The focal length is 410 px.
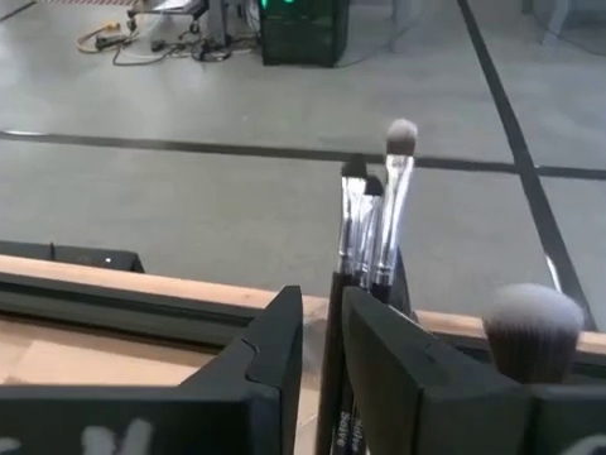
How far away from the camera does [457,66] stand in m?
2.422

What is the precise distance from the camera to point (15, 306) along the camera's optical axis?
21.7 centimetres

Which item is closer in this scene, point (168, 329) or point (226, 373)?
point (226, 373)

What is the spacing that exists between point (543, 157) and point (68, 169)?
2042 mm

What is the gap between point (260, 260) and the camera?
4.502 feet

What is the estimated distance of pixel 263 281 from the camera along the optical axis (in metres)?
1.310

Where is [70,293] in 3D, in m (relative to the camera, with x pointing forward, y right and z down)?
(0.217, -0.128, 0.036)

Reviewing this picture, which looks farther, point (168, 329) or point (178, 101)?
point (178, 101)

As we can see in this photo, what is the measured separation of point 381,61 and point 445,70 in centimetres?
36.8

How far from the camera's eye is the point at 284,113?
2076 mm

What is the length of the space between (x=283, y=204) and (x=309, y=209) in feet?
0.349

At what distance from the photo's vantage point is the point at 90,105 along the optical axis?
2.177 meters

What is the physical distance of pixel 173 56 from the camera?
261.7cm

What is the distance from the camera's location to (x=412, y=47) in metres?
2.633

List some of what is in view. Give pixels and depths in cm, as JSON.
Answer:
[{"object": "slim dark brushes", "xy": [369, 207], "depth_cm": 13.2}]

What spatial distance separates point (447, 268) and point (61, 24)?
3.403 m

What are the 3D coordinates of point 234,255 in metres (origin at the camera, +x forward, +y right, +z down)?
(1.387, -0.235, 0.097)

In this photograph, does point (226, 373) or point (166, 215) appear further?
point (166, 215)
